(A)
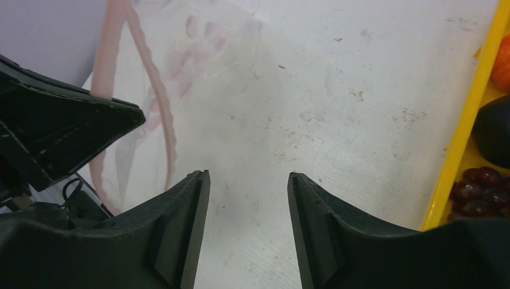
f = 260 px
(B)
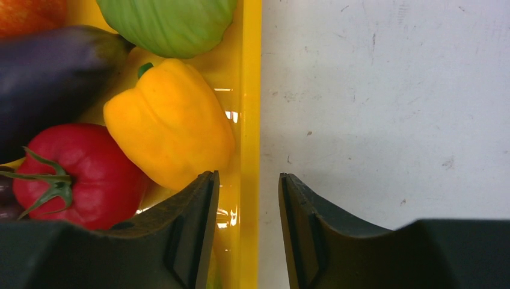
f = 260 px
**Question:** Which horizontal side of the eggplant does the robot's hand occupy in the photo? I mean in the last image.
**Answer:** Right.

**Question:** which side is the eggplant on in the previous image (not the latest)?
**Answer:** Right.

